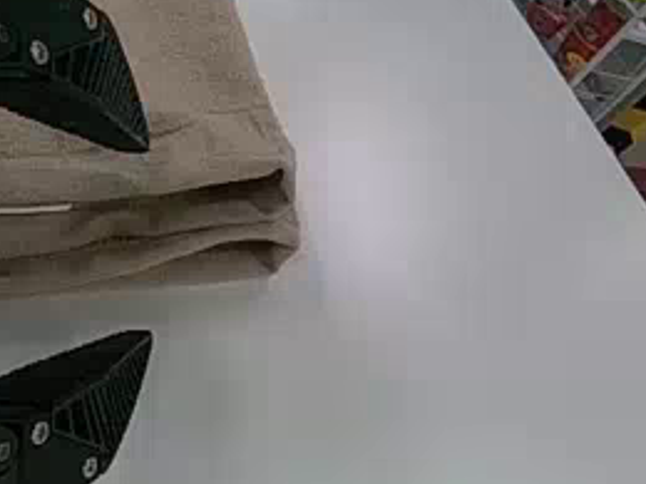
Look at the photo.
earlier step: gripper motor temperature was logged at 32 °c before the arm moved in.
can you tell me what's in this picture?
a folded brown cloth sits on a white surface between two black gripper fingers, with some colorful items in the background at the top right.
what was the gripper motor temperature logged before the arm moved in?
it was logged at 32 °c.
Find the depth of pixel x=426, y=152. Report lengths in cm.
~35.9 centimeters.
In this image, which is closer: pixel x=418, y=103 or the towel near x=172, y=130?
The towel near x=172, y=130.
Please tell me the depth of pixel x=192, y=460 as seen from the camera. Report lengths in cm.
~20.0 centimeters.
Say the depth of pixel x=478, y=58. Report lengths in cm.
~46.6 centimeters.
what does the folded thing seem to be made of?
some kind of fabric
